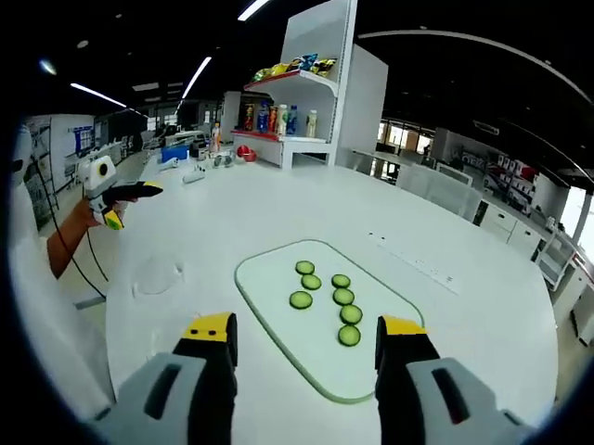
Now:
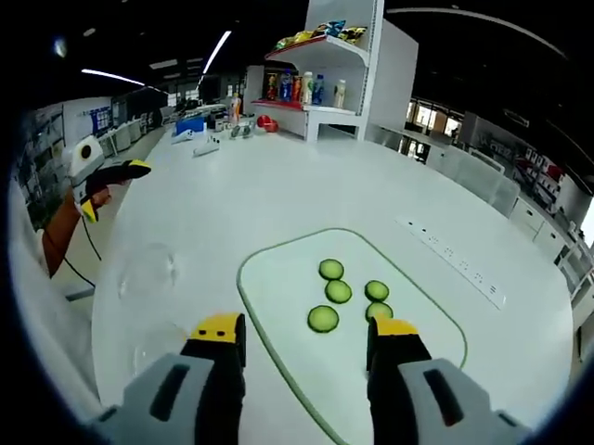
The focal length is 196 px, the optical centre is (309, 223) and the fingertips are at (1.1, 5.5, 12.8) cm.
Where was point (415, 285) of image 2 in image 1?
[373, 277]
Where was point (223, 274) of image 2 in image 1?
[221, 277]
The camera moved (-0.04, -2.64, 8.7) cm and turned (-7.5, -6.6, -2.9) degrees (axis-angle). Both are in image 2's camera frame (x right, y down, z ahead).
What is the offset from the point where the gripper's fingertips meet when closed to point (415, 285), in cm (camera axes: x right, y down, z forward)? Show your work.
Same point in image 1: (373, 277)
Lens distortion: too large to triangulate
Depth ≈ 24.1 cm
Right of the camera ≈ 15.2 cm
Down from the camera ≈ 8.9 cm
From the fingertips = (right, down, depth) − fingertips = (15.2, 8.9, 24.1) − (1.1, 5.5, 12.8) = (14.1, 3.4, 11.3) cm
Between the fingers? no
